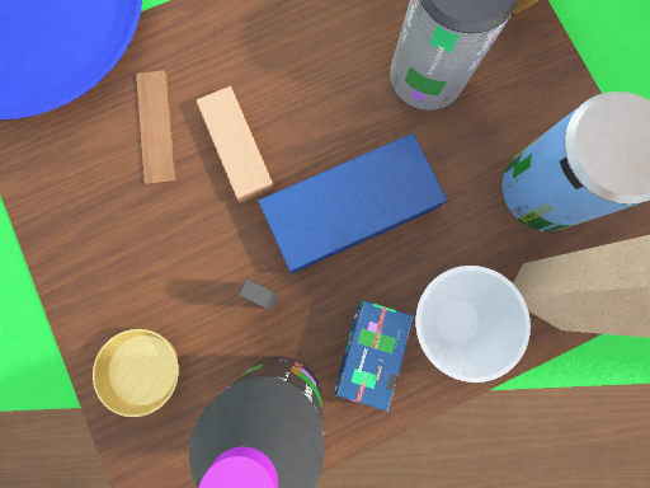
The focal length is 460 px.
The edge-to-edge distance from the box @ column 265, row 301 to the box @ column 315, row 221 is 19 mm.
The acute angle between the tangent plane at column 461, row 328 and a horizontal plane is 0 degrees.
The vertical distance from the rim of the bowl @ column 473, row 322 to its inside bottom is 39 mm.
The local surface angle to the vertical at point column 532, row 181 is 0 degrees.
